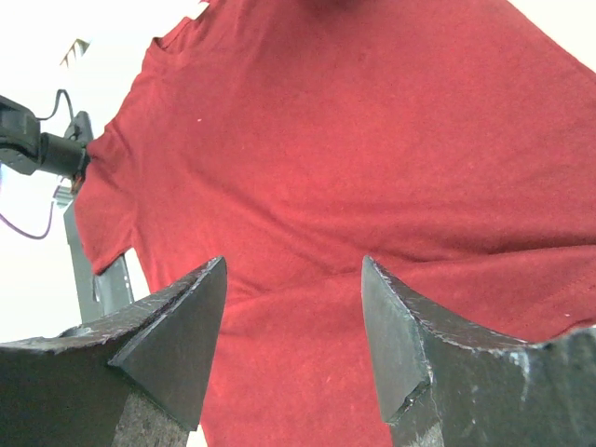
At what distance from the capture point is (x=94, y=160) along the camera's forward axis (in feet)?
1.883

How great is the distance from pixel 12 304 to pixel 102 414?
82.1 cm

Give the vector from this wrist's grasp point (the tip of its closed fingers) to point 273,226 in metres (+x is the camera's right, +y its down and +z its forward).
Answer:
(-0.026, -0.013, 0.206)

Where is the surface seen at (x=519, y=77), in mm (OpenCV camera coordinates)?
(152, -102, 258)

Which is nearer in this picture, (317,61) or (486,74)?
(486,74)

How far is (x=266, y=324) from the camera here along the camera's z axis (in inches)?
13.25

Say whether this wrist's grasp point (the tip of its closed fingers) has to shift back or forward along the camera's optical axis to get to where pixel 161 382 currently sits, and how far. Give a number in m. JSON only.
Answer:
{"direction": "back", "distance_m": 0.065}

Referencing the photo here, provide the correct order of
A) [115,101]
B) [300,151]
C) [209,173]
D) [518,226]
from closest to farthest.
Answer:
[518,226], [300,151], [209,173], [115,101]

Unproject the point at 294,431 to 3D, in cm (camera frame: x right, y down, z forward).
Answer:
(-0.9, 18.0, 31.1)

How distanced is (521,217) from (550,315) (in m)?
0.064

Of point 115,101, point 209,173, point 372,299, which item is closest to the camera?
point 372,299

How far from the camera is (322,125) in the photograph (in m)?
0.347

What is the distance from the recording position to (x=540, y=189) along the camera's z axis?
240mm

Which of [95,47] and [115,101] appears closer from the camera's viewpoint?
[115,101]

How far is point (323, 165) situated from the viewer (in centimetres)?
33.8

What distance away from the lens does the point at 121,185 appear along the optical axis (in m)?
0.537

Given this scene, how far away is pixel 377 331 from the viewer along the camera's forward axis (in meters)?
0.114

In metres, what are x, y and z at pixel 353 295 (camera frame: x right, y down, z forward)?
(0.037, 0.057, 0.283)

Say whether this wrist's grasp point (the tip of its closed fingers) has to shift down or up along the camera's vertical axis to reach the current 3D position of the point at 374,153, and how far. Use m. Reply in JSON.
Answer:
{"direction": "up", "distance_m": 0.077}

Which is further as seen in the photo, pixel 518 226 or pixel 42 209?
pixel 42 209

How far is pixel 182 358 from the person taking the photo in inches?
3.86

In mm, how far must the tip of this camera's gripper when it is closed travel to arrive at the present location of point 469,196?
173

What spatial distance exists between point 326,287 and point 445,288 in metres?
0.091

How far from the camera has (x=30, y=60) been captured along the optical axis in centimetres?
72.4

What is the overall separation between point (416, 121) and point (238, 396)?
29.8cm

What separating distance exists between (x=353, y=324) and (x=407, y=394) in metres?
0.222

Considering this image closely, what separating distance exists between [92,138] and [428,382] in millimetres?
694
